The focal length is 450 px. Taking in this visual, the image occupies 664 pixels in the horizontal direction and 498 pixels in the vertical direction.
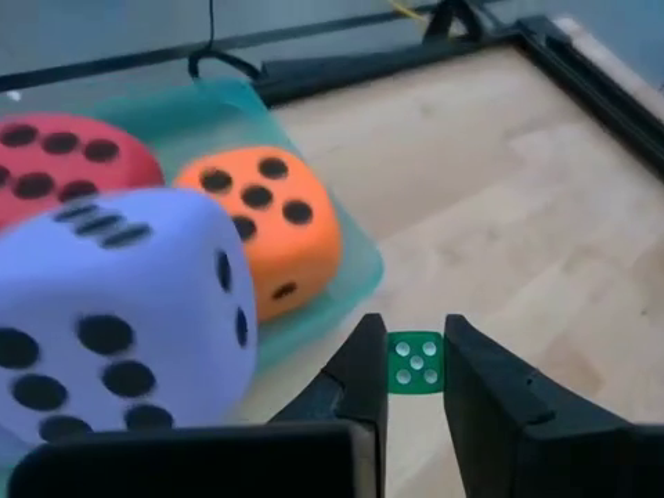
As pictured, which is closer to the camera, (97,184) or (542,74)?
(97,184)

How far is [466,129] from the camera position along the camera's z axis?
0.453m

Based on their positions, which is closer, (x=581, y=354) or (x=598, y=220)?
(x=581, y=354)

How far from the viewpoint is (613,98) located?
0.531 metres

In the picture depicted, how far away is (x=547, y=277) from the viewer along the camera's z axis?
14.54 inches

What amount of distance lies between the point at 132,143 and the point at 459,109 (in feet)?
1.117

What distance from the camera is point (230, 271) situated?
0.574 feet

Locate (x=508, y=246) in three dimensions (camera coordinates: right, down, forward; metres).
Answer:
(0.154, -0.002, 0.379)

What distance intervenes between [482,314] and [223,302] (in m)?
0.233

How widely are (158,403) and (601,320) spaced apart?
350 millimetres

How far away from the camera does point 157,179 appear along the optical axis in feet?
0.798

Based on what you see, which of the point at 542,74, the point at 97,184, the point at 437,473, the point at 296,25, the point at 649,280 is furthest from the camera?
the point at 296,25

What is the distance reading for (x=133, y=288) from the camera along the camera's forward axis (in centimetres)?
13.9

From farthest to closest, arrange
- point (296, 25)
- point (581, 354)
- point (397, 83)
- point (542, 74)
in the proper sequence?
point (296, 25) > point (542, 74) > point (397, 83) > point (581, 354)

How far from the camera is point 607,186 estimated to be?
457 millimetres

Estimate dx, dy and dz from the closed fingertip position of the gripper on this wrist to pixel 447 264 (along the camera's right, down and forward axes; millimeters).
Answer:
(73, -7, 245)

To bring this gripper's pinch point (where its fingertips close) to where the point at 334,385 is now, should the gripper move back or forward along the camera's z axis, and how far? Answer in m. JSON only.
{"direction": "back", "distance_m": 0.038}

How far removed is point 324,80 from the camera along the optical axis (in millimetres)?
419

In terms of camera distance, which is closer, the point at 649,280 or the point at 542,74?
the point at 649,280

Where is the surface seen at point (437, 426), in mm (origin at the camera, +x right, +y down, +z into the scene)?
(68, 114, 281)

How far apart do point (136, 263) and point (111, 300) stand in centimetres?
1.3

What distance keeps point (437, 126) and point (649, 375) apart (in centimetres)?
29.1

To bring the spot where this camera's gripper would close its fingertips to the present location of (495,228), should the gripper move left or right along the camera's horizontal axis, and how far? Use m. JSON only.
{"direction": "right", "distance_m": 0.125}

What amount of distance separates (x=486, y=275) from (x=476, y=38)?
0.325 meters

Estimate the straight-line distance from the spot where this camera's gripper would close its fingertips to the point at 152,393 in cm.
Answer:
9.3

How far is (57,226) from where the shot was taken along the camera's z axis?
163 mm

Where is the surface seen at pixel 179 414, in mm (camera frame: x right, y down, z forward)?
(-51, 56, 155)
